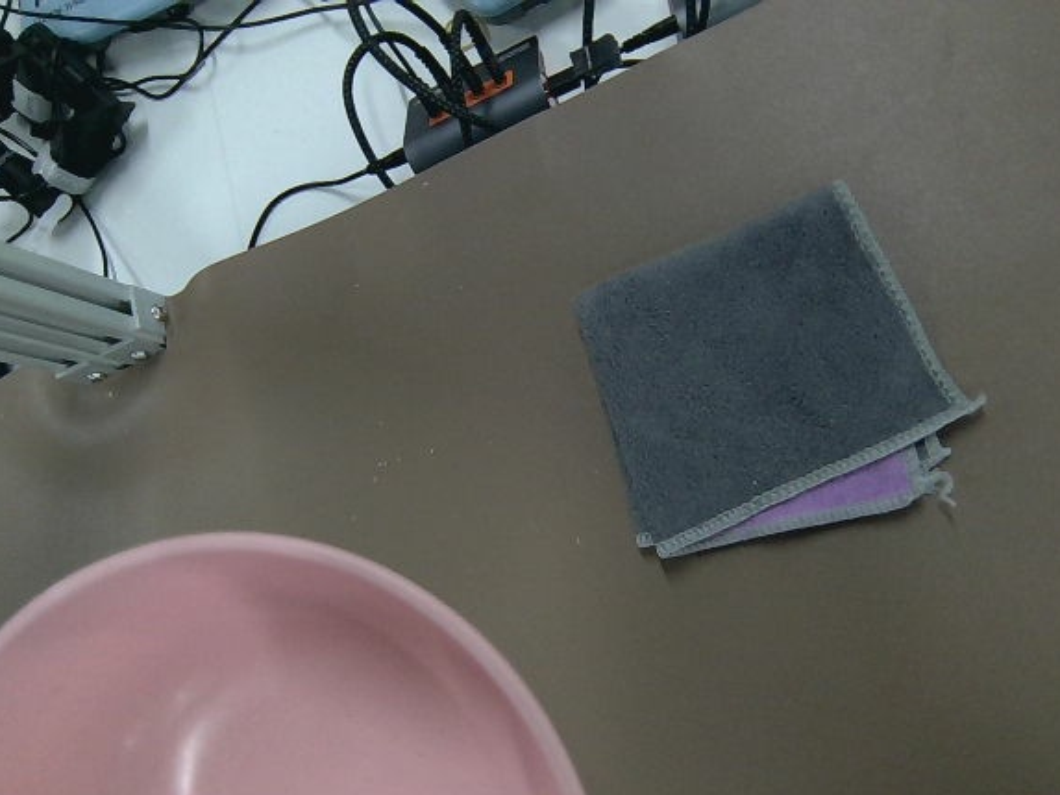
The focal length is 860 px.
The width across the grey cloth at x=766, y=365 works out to 4.9in.
